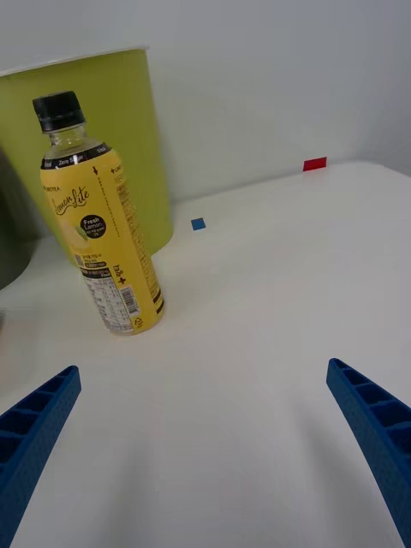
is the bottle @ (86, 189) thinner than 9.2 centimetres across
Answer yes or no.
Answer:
yes
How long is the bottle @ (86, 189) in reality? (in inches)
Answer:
roughly 8.0 inches
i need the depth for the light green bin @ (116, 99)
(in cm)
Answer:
roughly 34.0 centimetres
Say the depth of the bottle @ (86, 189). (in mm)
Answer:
roughly 241 millimetres
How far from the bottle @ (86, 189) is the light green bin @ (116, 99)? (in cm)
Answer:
roughly 15.4 centimetres
